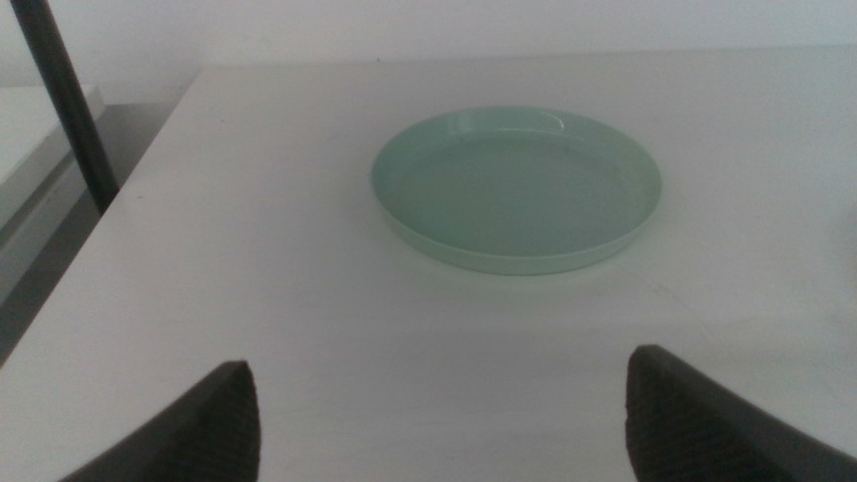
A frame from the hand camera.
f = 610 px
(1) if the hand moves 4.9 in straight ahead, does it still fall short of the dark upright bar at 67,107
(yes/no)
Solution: yes
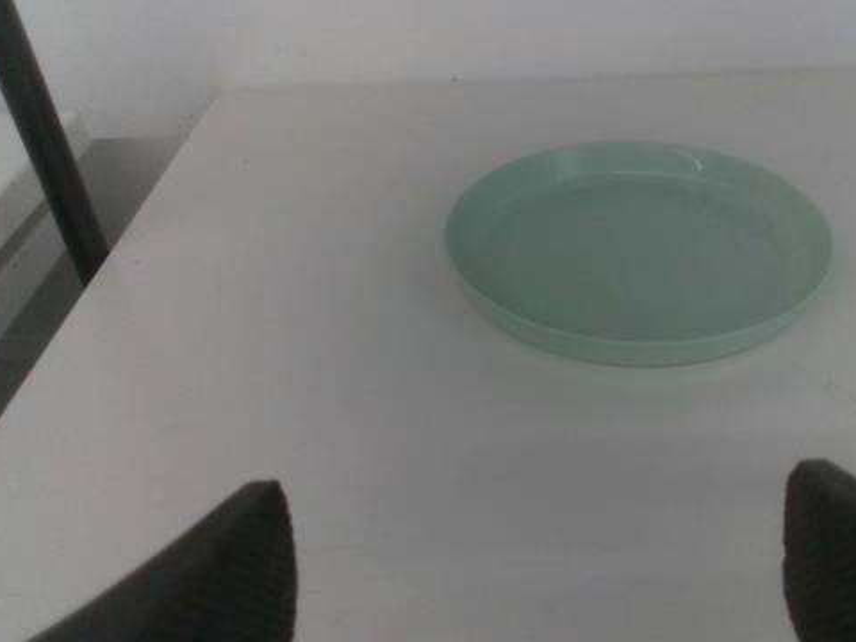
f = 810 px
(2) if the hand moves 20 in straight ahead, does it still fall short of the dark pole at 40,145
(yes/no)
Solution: no
